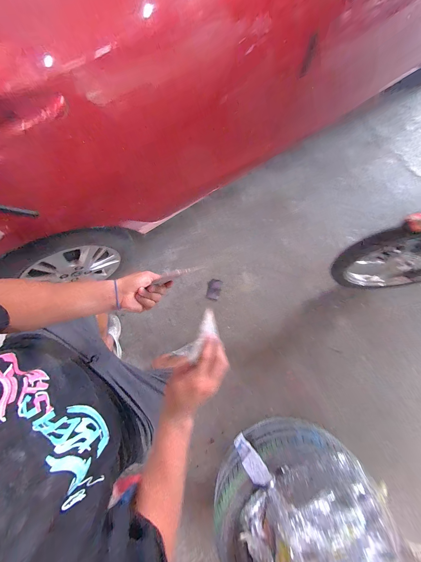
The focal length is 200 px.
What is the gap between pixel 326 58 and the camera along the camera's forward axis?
0.744 metres

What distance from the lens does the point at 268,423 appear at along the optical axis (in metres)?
1.010

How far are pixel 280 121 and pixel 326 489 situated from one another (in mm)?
1423

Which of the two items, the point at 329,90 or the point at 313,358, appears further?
the point at 313,358

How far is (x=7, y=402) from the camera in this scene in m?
0.227

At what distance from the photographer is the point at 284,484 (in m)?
0.793

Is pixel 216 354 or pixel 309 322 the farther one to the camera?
pixel 309 322

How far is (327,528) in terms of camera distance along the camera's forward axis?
65.1 centimetres

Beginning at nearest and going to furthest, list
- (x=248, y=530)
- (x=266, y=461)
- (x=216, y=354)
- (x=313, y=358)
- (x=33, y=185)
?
(x=216, y=354) < (x=33, y=185) < (x=248, y=530) < (x=266, y=461) < (x=313, y=358)

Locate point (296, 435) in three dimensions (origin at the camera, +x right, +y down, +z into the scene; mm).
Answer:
(388, 694, 902)

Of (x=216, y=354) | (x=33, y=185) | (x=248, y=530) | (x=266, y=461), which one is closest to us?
(x=216, y=354)

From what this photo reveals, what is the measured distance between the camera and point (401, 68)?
3.488 ft

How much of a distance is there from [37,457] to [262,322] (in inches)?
42.49

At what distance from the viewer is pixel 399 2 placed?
0.860 meters

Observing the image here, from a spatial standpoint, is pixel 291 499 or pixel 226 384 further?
pixel 226 384

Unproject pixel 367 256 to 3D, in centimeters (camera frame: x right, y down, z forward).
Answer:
(73.5, -11.4, 93.5)

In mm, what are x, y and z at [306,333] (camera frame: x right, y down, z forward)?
(532, 290, 1112)

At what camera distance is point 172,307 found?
1.194 m

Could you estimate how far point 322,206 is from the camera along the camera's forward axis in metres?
1.260

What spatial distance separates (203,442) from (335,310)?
1045 mm

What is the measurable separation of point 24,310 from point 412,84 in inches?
98.01

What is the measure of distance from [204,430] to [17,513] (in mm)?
1178

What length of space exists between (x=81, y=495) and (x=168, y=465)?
140 millimetres
